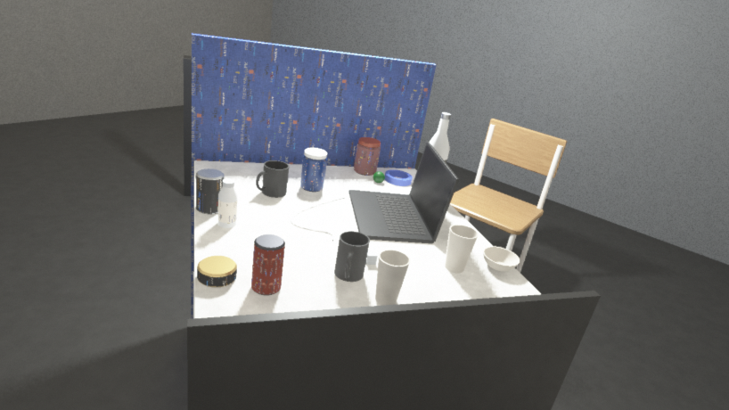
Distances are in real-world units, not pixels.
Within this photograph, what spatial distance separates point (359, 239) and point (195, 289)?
391mm

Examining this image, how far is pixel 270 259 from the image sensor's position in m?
1.02

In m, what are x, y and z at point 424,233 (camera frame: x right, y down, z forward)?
(0.178, 0.086, 1.420)

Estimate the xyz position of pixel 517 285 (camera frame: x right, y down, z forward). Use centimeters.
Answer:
(40.3, 21.3, 125.9)

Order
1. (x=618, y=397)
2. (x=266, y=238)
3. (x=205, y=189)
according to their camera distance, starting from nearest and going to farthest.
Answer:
(x=266, y=238) → (x=205, y=189) → (x=618, y=397)

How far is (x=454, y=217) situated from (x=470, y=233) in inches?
12.45

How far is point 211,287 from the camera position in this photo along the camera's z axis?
3.470ft

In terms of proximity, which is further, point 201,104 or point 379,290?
point 201,104

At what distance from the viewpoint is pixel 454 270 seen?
1.27 meters

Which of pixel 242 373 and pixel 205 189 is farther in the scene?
pixel 205 189

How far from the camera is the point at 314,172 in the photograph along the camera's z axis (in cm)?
156.6

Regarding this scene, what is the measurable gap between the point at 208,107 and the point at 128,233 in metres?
1.30

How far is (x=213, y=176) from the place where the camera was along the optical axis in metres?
1.32

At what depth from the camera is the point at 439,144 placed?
1.62 meters

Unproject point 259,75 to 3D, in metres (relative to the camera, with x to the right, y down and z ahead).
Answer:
(-0.355, -0.440, 1.654)

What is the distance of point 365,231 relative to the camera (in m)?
1.38

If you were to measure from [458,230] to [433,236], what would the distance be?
0.12 meters

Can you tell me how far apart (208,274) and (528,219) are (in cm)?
183.3

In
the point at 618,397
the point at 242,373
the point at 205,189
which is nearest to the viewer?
the point at 242,373

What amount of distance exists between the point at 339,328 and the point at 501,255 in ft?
2.15

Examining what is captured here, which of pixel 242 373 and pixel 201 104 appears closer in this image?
pixel 242 373

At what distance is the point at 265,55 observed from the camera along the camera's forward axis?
1.63m

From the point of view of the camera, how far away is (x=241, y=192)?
1512 millimetres
